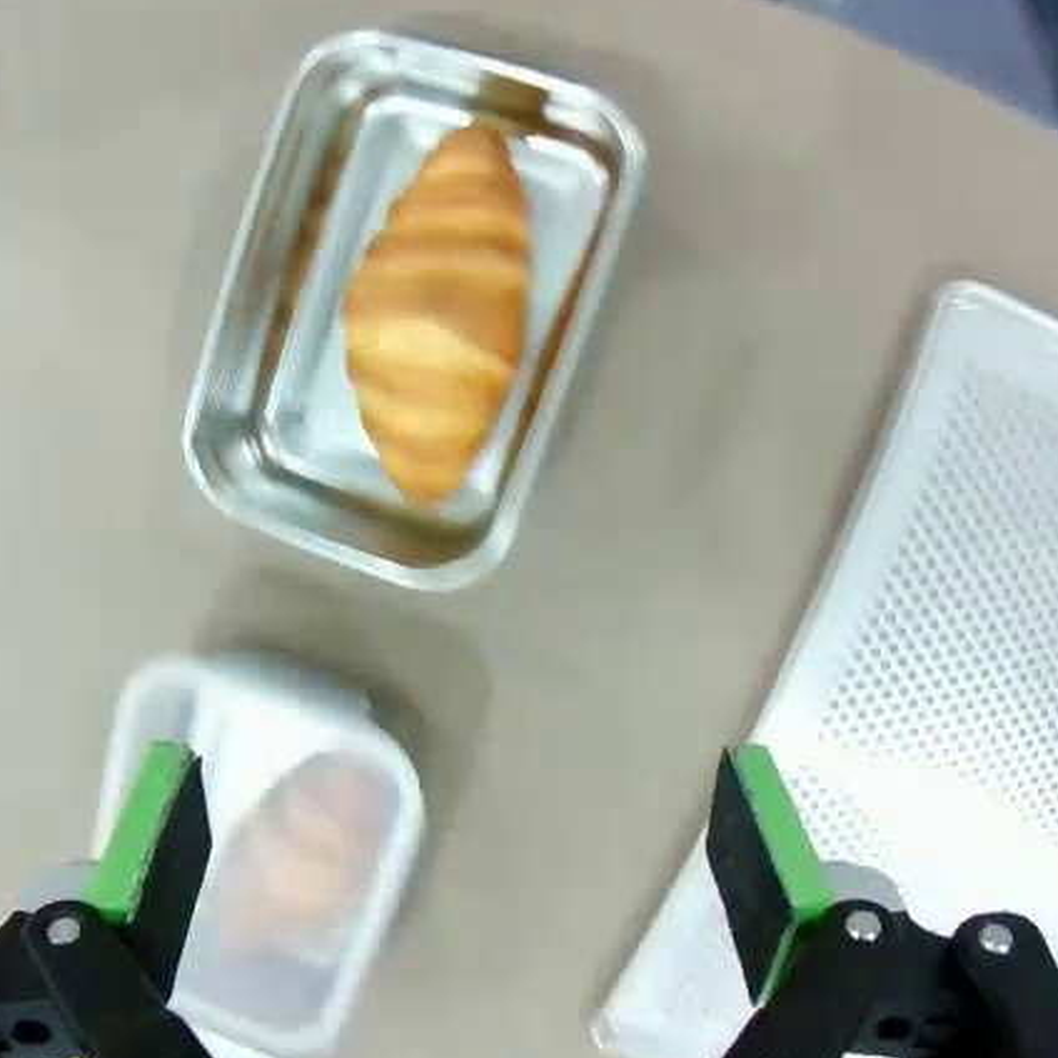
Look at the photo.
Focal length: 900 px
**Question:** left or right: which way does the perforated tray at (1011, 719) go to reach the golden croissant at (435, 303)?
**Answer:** left

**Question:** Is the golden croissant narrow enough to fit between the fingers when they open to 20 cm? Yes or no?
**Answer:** yes

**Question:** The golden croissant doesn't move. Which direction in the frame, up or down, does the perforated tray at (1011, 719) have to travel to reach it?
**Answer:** up

